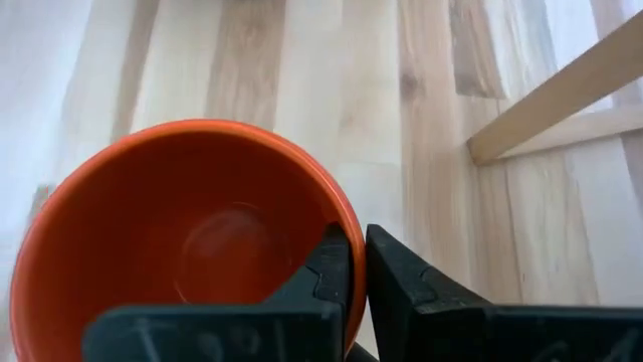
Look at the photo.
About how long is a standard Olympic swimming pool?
An Olympic swimming pool is 50 metres long.
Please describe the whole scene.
A black gripper is closed on the rim of an orange-red, round, hollow container, seen from above. Beneath it is a wooden surface with light and darker strips, and some pale wooden bars reach in from the right side.
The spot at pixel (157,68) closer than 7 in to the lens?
nope
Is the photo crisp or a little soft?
A little soft and blurry.
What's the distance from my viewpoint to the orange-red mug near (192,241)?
about 5.3 in
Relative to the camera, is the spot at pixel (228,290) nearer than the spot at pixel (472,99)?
yep
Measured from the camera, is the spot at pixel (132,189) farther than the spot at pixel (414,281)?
yep
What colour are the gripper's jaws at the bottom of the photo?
The gripper's jaws are black.
